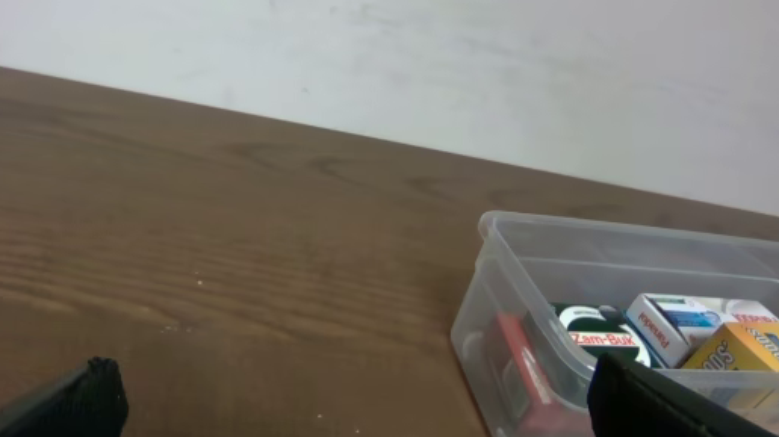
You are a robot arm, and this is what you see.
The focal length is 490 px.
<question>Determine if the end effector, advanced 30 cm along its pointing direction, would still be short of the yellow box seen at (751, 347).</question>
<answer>No</answer>
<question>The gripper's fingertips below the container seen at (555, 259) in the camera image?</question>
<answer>Yes</answer>
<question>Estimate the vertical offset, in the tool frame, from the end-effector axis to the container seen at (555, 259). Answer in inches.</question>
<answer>4.4 in down</answer>
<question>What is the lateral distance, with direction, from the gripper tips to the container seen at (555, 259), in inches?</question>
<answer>5.9 in to the right</answer>
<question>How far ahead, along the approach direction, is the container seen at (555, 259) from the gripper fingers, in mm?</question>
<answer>Around 224 mm</answer>
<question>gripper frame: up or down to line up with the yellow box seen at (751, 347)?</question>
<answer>Down</answer>
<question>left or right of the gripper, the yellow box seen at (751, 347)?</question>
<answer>Right</answer>
